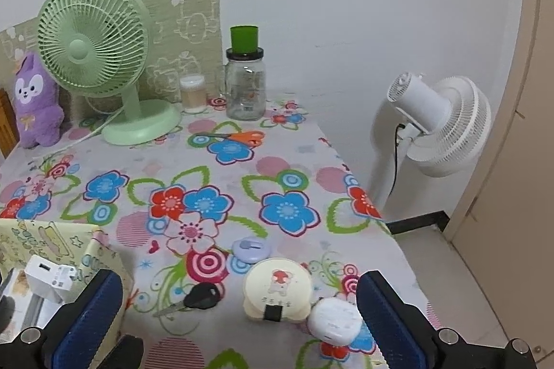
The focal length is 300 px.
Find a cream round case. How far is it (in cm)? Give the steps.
Position in the image: (278, 288)
Opposite edges: (243, 287), (313, 292)
Apparent size = √((313 - 243)² + (292 - 287)²) = 70 px
Physical size ≈ 7.4 cm
Depth = focal length · physical size / apparent size = 300 · 7.4 / 70 = 31.7 cm
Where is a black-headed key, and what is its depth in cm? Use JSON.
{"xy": [200, 297], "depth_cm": 29.6}
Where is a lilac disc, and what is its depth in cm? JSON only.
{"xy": [252, 249], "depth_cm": 33.7}
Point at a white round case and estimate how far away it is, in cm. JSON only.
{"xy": [333, 322], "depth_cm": 25.2}
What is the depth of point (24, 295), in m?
0.260
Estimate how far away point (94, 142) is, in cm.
56.2
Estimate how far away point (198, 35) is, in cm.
59.7
